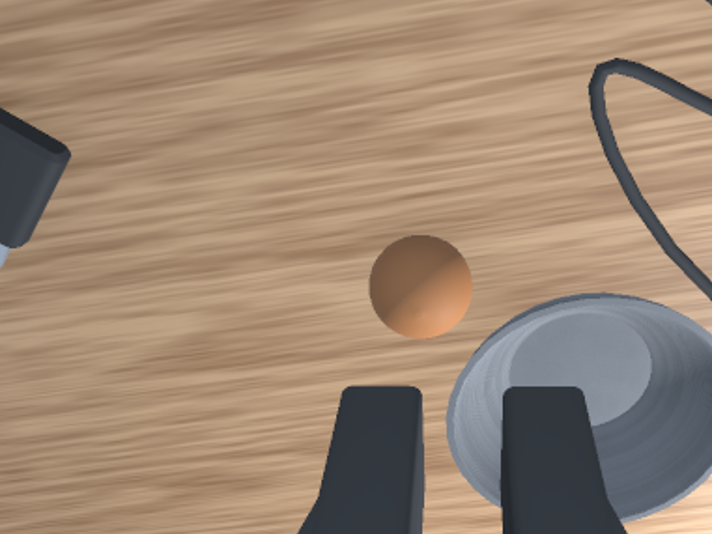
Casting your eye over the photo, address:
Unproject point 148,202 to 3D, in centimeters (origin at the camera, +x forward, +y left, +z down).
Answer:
(30.2, 8.0, -2.5)

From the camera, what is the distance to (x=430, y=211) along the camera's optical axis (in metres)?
0.290

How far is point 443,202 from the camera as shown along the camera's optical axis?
0.288m

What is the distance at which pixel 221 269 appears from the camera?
314mm

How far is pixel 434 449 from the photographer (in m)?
0.350

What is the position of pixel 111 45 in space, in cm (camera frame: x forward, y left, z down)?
(27.3, 8.5, -7.8)

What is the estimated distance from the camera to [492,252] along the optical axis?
0.296 metres

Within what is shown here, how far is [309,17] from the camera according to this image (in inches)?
10.21

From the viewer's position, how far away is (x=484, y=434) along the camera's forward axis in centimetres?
31.8

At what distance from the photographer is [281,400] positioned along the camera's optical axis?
0.344 metres

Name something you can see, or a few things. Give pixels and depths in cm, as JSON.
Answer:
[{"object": "bowl", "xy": [628, 385], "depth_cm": 31.6}, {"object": "ball", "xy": [421, 286], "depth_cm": 26.4}]
